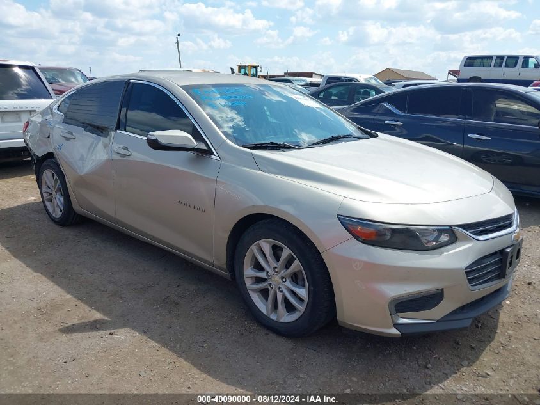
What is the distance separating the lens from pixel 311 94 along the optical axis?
40.7 ft

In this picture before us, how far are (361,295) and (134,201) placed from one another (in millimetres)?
2127

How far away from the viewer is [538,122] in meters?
5.35

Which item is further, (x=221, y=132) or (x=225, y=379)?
(x=221, y=132)

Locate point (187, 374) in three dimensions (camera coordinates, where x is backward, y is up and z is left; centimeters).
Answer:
(-261, -97, 47)

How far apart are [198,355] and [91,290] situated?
1.28 meters

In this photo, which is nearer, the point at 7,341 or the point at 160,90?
the point at 7,341

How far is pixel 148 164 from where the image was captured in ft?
11.8

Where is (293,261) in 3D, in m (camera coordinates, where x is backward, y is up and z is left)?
(-2.82, -0.36, -0.14)

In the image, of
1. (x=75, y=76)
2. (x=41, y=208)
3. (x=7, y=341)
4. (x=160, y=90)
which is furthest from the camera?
(x=75, y=76)

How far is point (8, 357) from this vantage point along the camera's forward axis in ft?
9.17

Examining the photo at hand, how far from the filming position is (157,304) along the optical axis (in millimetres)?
3389

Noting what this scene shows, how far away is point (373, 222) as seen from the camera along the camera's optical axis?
8.10 feet

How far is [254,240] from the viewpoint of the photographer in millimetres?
2928

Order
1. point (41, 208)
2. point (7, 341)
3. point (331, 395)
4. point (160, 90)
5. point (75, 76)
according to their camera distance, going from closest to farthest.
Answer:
point (331, 395) → point (7, 341) → point (160, 90) → point (41, 208) → point (75, 76)

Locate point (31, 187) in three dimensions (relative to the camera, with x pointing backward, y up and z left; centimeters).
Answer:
(-676, 23, 349)

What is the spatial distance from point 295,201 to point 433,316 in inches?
38.9

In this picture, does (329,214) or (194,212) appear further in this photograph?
(194,212)

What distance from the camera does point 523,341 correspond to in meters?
2.88

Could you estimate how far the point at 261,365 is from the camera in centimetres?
270

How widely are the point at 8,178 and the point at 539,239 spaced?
7.43 m

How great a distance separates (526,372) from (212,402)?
5.76 feet

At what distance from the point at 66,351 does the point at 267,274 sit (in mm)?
1323
